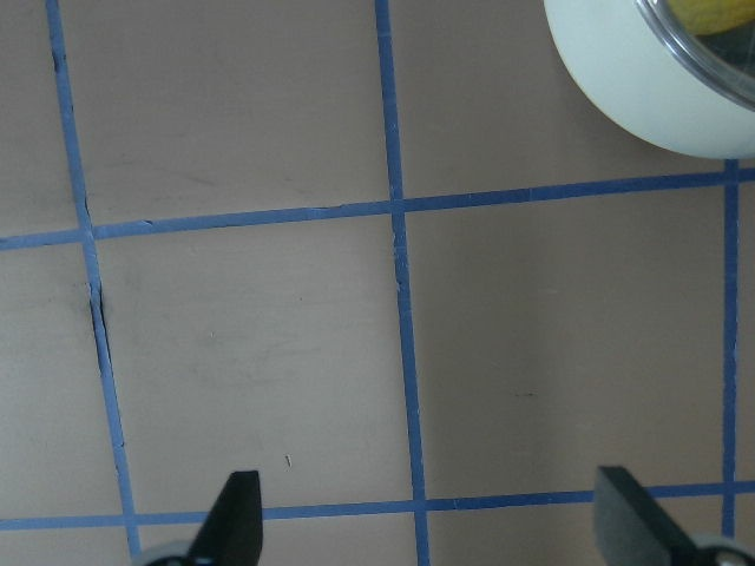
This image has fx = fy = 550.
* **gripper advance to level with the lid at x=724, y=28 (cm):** 18
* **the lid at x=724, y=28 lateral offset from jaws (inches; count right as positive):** 8
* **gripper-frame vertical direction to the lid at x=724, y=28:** up
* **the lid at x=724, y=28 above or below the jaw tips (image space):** above
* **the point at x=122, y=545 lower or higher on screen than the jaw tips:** lower
